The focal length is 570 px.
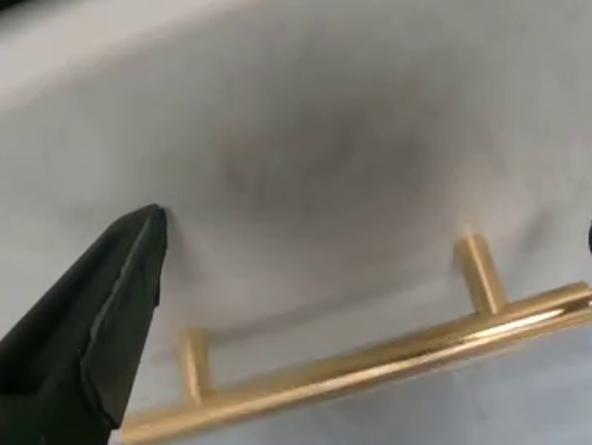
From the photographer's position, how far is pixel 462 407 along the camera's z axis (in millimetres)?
575

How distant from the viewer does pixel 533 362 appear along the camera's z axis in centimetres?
56.7

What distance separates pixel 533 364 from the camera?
0.567 metres

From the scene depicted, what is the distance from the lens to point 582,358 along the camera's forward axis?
0.552m

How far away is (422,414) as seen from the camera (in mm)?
587

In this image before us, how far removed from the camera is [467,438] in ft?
1.842

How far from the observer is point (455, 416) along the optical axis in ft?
1.884

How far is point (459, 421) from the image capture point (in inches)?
22.49

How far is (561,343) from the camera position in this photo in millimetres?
565
